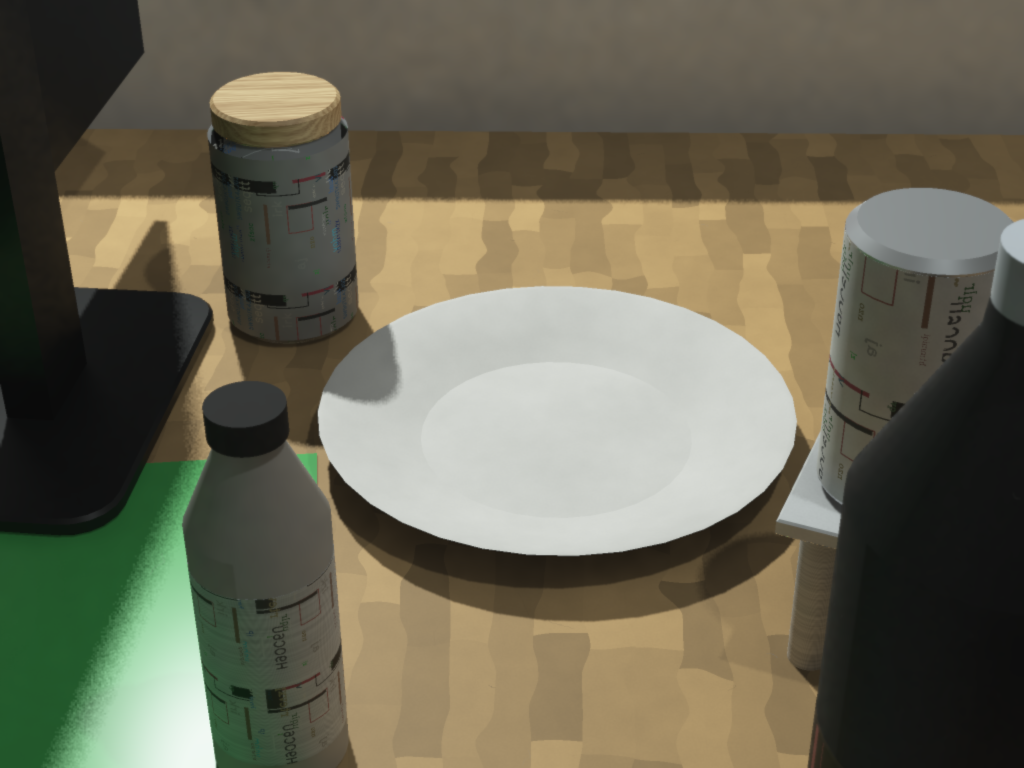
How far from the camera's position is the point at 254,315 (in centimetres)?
94.1

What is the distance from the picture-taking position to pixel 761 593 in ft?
2.530

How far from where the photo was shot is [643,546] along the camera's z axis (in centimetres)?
76.4

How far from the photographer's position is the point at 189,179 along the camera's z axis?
113.0 cm

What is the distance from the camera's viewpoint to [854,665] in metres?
0.452

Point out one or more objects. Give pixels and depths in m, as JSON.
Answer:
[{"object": "plate", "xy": [557, 420], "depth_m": 0.882}, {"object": "jar", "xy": [284, 206], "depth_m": 0.900}]

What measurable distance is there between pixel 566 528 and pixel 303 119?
0.262m

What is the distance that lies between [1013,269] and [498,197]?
726mm

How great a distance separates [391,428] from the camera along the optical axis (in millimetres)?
867

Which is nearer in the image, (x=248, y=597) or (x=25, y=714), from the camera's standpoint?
(x=248, y=597)

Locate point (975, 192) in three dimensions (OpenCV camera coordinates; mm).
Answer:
(306, -127, 1109)

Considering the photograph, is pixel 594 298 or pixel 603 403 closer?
pixel 603 403

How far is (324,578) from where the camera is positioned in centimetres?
62.9

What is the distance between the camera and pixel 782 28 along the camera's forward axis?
1.145 m

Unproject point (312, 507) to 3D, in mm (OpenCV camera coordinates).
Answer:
(-73, 45, 616)

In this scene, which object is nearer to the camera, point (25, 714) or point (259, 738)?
point (259, 738)

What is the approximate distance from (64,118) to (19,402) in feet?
0.564

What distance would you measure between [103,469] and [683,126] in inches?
20.81
